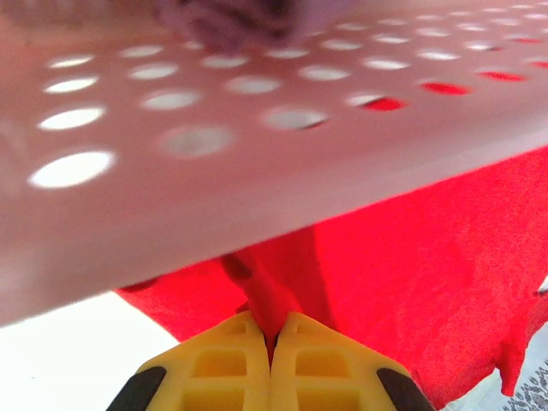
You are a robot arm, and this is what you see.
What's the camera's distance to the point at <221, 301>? 17.4 centimeters
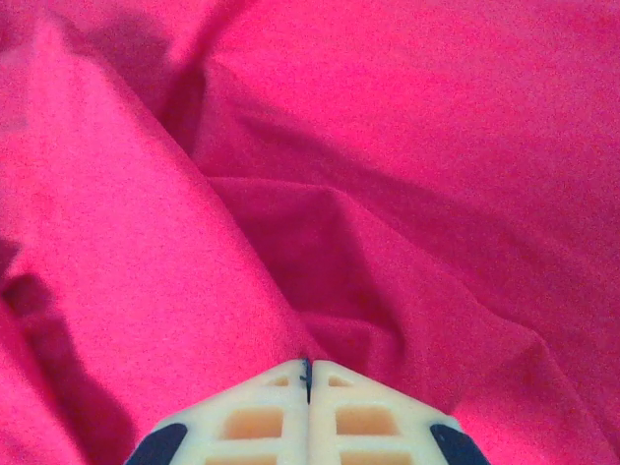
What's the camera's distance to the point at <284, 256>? 15.7 centimeters
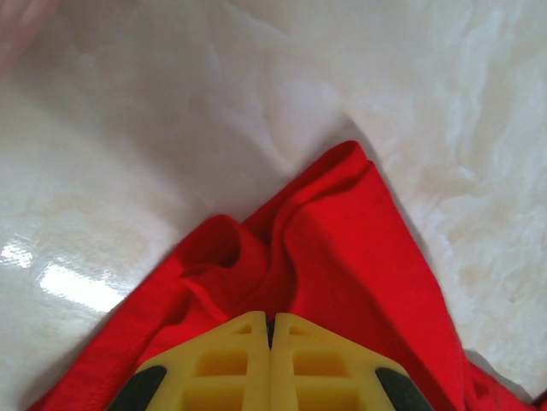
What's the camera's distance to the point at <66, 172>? 10.1 centimeters
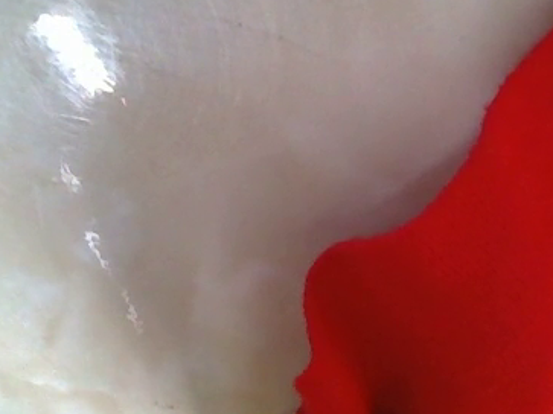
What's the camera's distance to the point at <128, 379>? 9.2 centimeters
